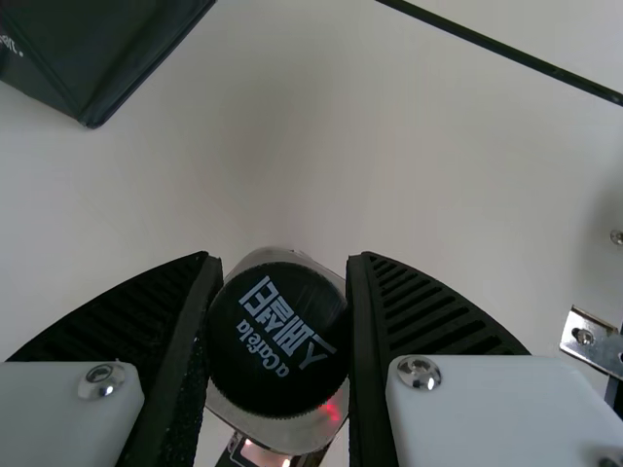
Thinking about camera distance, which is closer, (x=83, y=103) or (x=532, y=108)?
(x=83, y=103)

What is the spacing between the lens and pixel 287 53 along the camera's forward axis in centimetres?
36.9

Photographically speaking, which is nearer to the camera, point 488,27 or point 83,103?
point 83,103

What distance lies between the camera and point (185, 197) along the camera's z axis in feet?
1.025

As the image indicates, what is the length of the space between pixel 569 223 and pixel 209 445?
1.105ft

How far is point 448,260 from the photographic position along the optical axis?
0.308 m

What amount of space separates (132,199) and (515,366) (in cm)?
30.5

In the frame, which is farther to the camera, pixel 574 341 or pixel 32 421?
pixel 574 341

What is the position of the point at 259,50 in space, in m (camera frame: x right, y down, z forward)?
(-0.051, -0.173, 0.369)

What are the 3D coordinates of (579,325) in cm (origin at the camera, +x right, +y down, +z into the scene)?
(21.2, 7.7, 29.7)

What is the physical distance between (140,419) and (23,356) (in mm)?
31

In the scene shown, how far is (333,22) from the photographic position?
38.6 cm

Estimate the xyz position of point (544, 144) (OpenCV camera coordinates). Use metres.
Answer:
(0.218, -0.078, 0.352)

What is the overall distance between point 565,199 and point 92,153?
1.355 ft

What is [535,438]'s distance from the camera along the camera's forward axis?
0.188 feet

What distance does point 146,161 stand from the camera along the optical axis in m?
0.321

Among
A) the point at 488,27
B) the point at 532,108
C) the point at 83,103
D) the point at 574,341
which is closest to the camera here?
the point at 574,341

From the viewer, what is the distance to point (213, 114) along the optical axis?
341 mm

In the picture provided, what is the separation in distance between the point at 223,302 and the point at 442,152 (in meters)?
0.295

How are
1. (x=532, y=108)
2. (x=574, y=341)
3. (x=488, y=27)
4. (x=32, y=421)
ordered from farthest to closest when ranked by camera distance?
1. (x=488, y=27)
2. (x=532, y=108)
3. (x=574, y=341)
4. (x=32, y=421)

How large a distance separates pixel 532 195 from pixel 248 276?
318mm

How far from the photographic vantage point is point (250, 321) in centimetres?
9.6

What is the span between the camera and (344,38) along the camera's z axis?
38.0 cm
